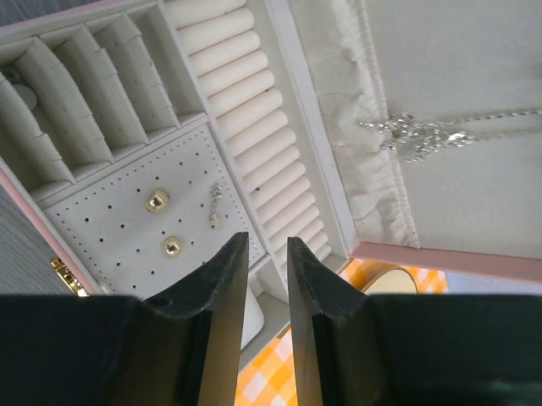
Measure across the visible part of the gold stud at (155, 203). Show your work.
True size ≈ 1.3 cm
Edges: (150, 211), (164, 192)
Apparent size = √((164 − 150)² + (211 − 192)²) = 24 px
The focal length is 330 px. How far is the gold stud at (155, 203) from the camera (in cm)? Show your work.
Distance from the camera = focal length × true size / apparent size = 330 × 1.3 / 24 = 17.9 cm
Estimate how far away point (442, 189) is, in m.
0.227
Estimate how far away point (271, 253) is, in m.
0.240
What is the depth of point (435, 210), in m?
0.239
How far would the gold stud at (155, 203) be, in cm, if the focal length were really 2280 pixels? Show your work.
Distance from the camera = focal length × true size / apparent size = 2280 × 1.3 / 24 = 123.5 cm
